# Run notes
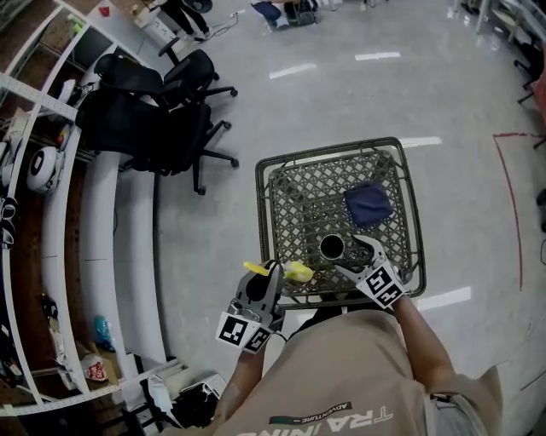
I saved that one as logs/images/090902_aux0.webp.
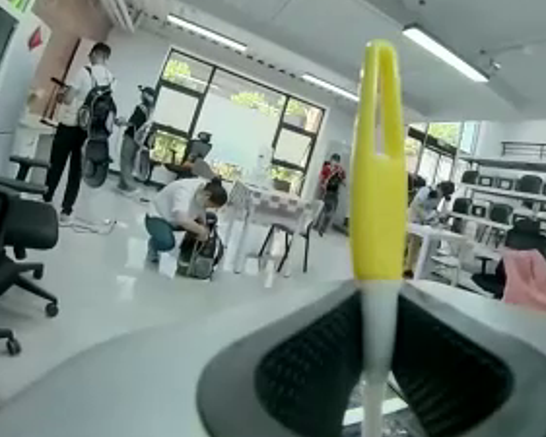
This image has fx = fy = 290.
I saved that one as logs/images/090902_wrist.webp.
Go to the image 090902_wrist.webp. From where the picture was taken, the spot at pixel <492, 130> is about 4.20 metres away.
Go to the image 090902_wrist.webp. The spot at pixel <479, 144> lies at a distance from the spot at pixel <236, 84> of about 4.70 metres.
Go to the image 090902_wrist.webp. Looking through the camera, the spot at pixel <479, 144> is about 4.34 metres away.
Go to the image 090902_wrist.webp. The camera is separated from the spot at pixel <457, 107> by 3.75 metres.
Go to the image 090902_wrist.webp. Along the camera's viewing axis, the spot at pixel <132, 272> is 2.37 metres out.
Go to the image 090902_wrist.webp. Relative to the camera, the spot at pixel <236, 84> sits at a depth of 5.15 metres.
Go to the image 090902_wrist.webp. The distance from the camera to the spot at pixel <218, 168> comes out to 5.61 metres.
